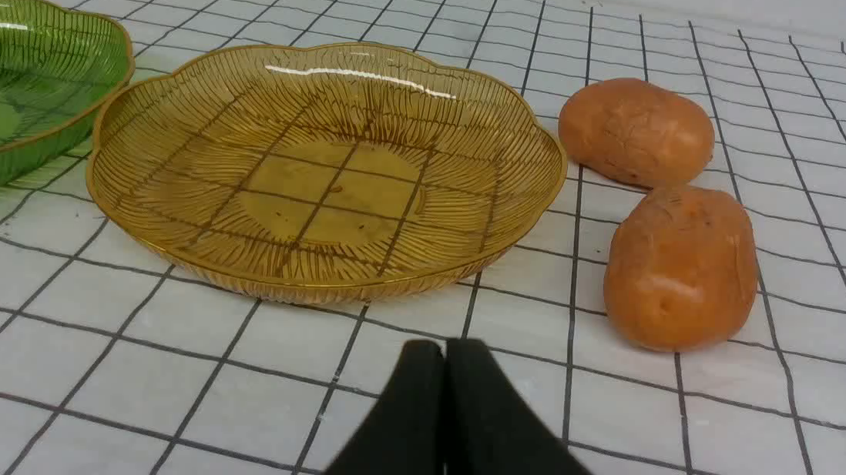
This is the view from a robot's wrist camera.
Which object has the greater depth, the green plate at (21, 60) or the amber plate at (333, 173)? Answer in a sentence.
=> In this photo, of the green plate at (21, 60) and the amber plate at (333, 173), the more distant one is the green plate.
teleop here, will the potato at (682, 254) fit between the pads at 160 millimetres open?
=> yep
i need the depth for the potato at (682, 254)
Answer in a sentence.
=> The range from the camera to the potato at (682, 254) is 293 millimetres.
